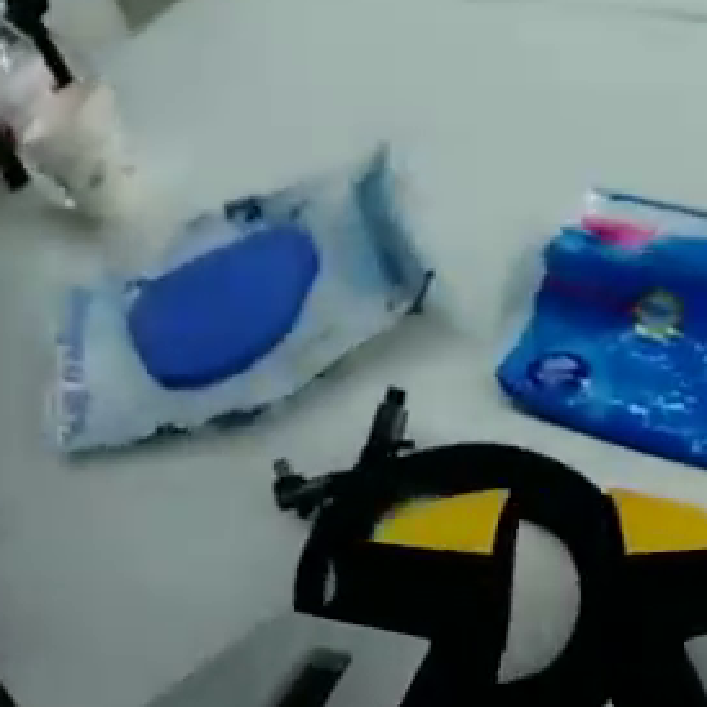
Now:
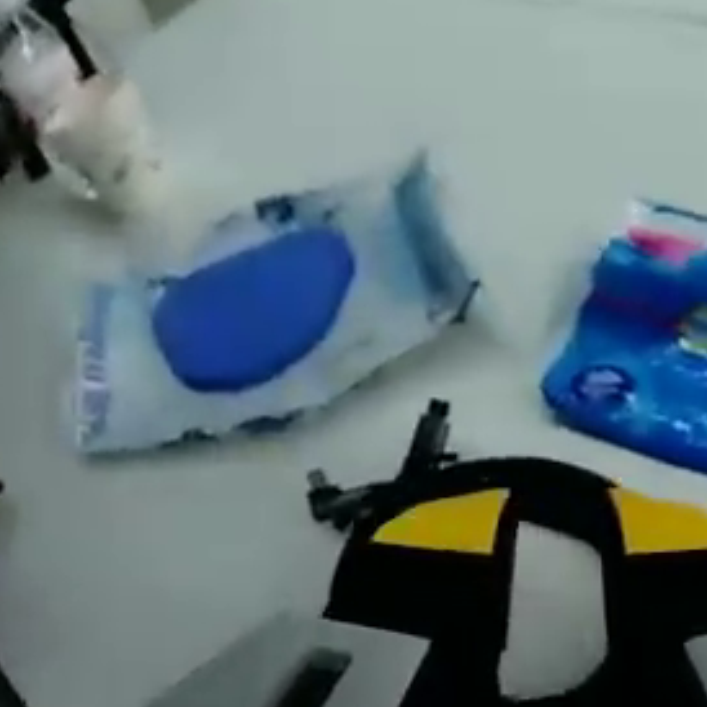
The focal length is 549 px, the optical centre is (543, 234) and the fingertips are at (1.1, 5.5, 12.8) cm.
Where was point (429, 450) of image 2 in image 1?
[387, 438]
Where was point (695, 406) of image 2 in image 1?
[651, 389]
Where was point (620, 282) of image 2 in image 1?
[572, 268]
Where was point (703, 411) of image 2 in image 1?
[659, 394]
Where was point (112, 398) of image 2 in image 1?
[90, 398]
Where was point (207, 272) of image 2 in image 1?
[179, 272]
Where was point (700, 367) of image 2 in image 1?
[656, 351]
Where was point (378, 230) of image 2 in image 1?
[340, 227]
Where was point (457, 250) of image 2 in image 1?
[415, 243]
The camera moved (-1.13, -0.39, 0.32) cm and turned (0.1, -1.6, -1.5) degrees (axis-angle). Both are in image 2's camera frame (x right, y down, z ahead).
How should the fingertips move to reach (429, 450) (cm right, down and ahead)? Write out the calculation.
Match in image 1: (387, 438)
Lens distortion: too large to triangulate
Depth by eye ≈ 16.2 cm
Right of the camera ≈ -3.6 cm
Down from the camera ≈ 6.9 cm
From the fingertips = (right, down, depth) - fingertips = (-3.6, 6.9, 16.2) - (1.1, 5.5, 12.8) = (-4.7, 1.4, 3.4) cm
Between the fingers? no
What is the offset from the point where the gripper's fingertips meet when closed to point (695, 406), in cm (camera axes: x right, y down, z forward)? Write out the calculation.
Match in image 1: (651, 389)
Lens distortion: too large to triangulate
Depth by eye ≈ 17.6 cm
Right of the camera ≈ 5.2 cm
Down from the camera ≈ 5.9 cm
From the fingertips = (right, down, depth) - fingertips = (5.2, 5.9, 17.6) - (1.1, 5.5, 12.8) = (4.1, 0.4, 4.8) cm
Between the fingers? no
